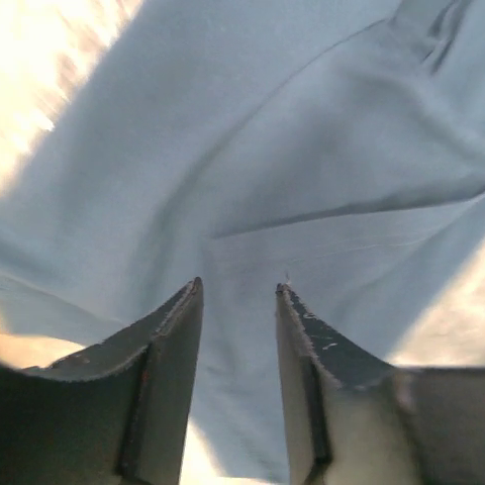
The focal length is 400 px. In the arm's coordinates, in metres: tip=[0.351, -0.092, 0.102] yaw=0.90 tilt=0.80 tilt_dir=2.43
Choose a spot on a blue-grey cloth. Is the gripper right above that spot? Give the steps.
Blue-grey cloth: pixel (334, 146)
Where the gripper would land: (240, 261)
Error right in the picture ≈ 0.056 m
Error up in the picture ≈ 0.070 m
Picture right, in the arm's axes = (cos(yaw), sin(yaw)) = (cos(0.90), sin(0.90)) = (0.622, 0.783)
Picture up, in the arm's axes = (-sin(yaw), cos(yaw)) = (-0.783, 0.622)
Move = error right × picture right + error up × picture up = 0.056 × (0.622, 0.783) + 0.070 × (-0.783, 0.622) = (-0.020, 0.087) m
Target = tip + move = (0.351, -0.092) + (-0.020, 0.087) = (0.331, -0.005) m
Distance to move = √((-0.020)² + 0.087²) = 0.089 m
Lined up (within 0.02 m)? 0.089 ≥ 0.02, so no
